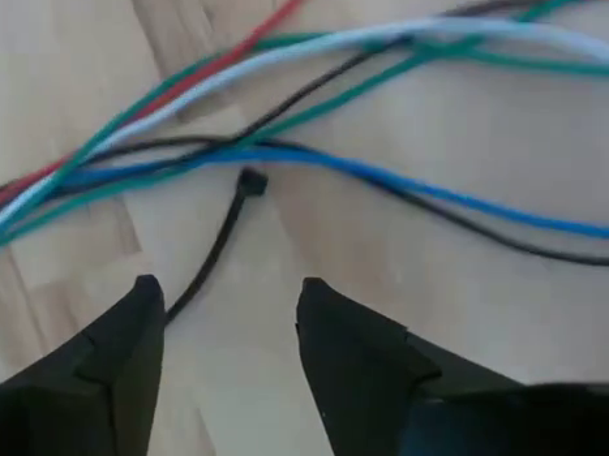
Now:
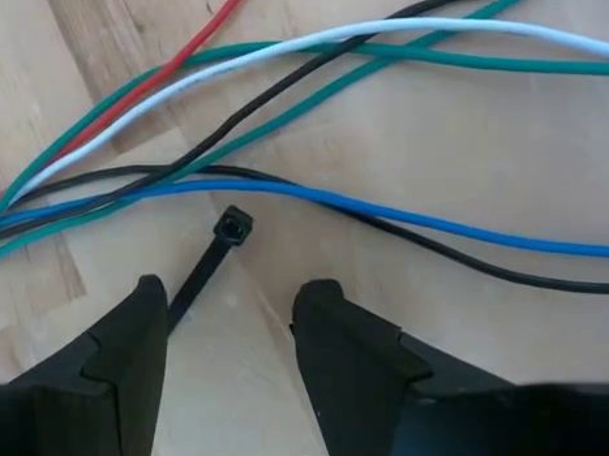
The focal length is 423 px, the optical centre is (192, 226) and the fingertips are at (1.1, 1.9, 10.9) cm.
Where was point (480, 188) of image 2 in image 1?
[503, 170]
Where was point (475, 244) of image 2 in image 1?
[495, 219]
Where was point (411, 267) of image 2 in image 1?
[435, 237]
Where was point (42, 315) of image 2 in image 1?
[96, 270]
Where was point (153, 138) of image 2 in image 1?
[213, 113]
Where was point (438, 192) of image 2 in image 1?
[465, 172]
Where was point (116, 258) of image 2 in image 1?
[172, 219]
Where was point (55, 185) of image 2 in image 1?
[120, 150]
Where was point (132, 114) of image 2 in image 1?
[196, 90]
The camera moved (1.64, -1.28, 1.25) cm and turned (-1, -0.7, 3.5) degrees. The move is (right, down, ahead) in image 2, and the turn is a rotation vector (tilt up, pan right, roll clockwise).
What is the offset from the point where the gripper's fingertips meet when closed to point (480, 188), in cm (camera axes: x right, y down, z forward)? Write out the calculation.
Same point in image 1: (503, 170)
Lens distortion: small
Corrected for the turn = (503, 170) rotated by (1, 0.7, -3.5) degrees = (508, 143)
Parallax in y = 143 - 188 = -45 px
Pixels from centre = 143 - 226 = -83 px
Depth = (focal length * move down - pixels from centre * move ahead) / parallax = (423 * (-1.28) - (-83) * 1.25) / (-45) = (-541.44 - (-103.75)) / (-45) = -437.69 / (-45) = 9.7 cm
Right of the camera = (x - centre x) * depth / focal length = (480 - 192) * 9.7 / 423 = 6.6 cm
Down from the camera = (y - centre y) * depth / focal length = (188 - 226) * 9.7 / 423 = -0.9 cm
From the fingertips = (right, down, depth) - fingertips = (6.6, -0.9, 9.7) - (1.1, 1.9, 10.9) = (5.5, -2.8, -1.2) cm
Between the fingers? no
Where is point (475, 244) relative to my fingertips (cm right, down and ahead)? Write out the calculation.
Same point in image 1: (495, 219)
Lens distortion: small
Corrected for the turn = (495, 219) rotated by (1, 0.7, -3.5) degrees = (502, 193)
Parallax in y = 193 - 244 = -51 px
Pixels from centre = 193 - 226 = -33 px
Depth = (focal length * move down - pixels from centre * move ahead) / parallax = (423 * (-1.28) - (-33) * 1.25) / (-51) = (-541.44 - (-41.25)) / (-51) = -500.19 / (-51) = 9.8 cm
Right of the camera = (x - centre x) * depth / focal length = (475 - 192) * 9.8 / 423 = 6.6 cm
Down from the camera = (y - centre y) * depth / focal length = (244 - 226) * 9.8 / 423 = 0.4 cm
From the fingertips = (right, down, depth) - fingertips = (6.6, 0.4, 9.8) - (1.1, 1.9, 10.9) = (5.5, -1.5, -1.1) cm
Between the fingers? no
